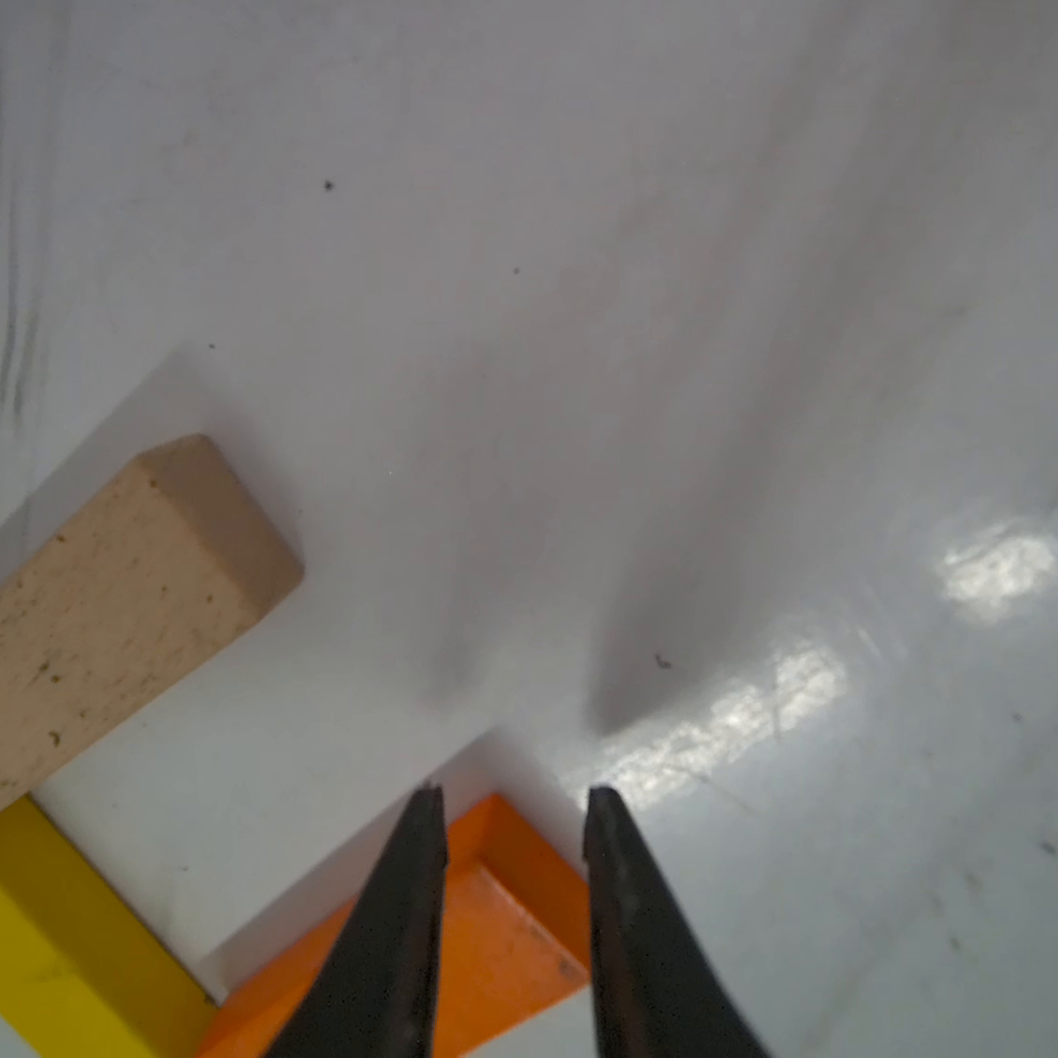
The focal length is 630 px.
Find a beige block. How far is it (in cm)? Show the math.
Location: (166, 569)
Edges: (22, 567), (140, 708)
Size in the image = √((140 - 22)² + (708 - 567)²) = 184 px
Actual size ≈ 2.8 cm
Distance = focal length · actual size / size in the image = 630 · 2.8 / 184 = 9.6 cm
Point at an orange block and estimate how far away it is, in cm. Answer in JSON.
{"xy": [514, 896], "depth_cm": 10.2}
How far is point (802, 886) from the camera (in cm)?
10.7
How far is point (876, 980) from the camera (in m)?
0.11
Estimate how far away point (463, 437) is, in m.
0.10
